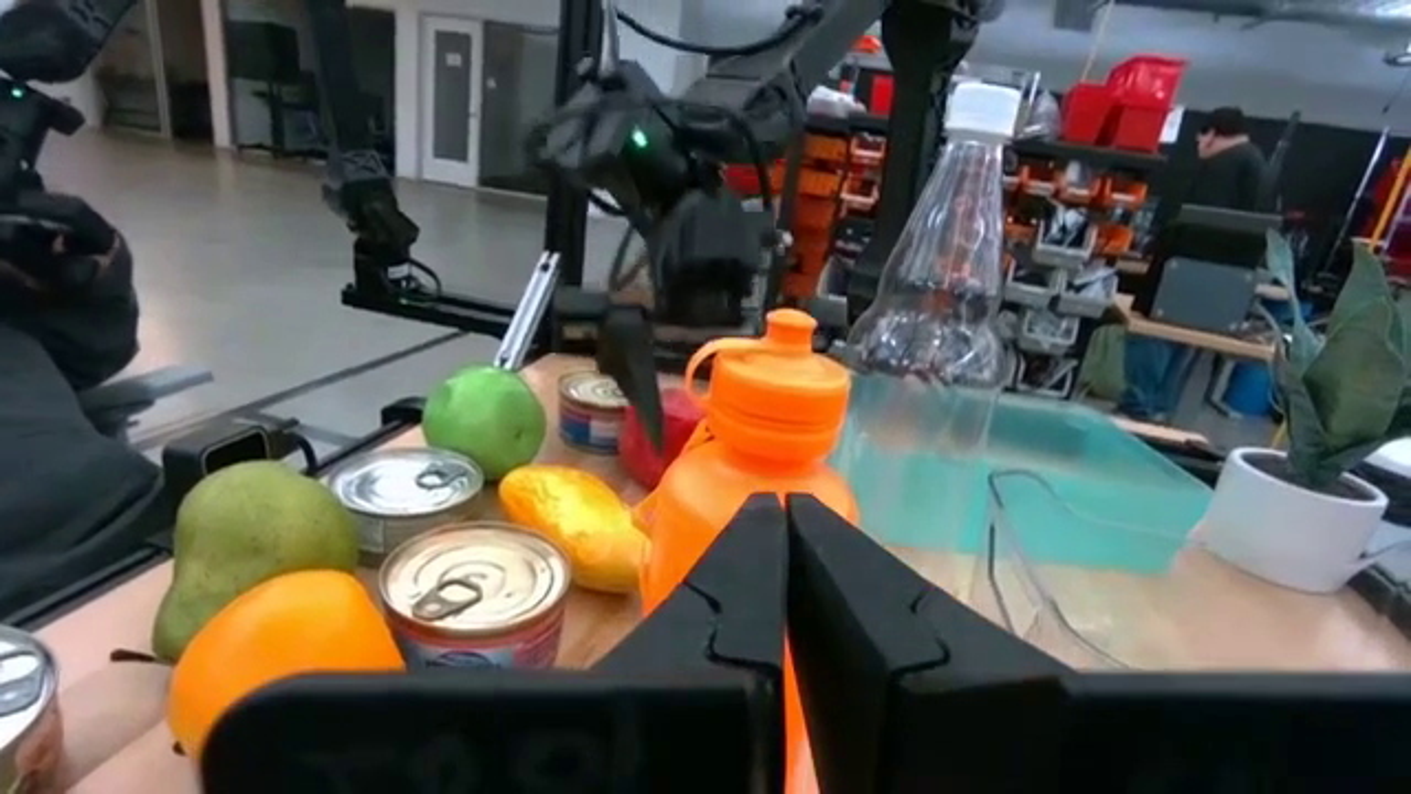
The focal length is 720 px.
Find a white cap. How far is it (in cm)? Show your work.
Position in the image: (982, 109)
Edge pixels: (949, 106), (1017, 112)
Span in the image = √((1017 − 949)² + (112 − 106)²) = 68 px
Real span ≈ 3.1 cm
Distance from the camera = focal length × real span / span in the image = 720 × 3.1 / 68 = 32.8 cm
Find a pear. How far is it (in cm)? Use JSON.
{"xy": [267, 526], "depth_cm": 31.9}
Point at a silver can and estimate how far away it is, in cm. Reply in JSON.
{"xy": [408, 488], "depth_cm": 41.4}
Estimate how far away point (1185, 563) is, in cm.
53.3
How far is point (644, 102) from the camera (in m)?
0.42
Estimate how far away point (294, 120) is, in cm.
496.9
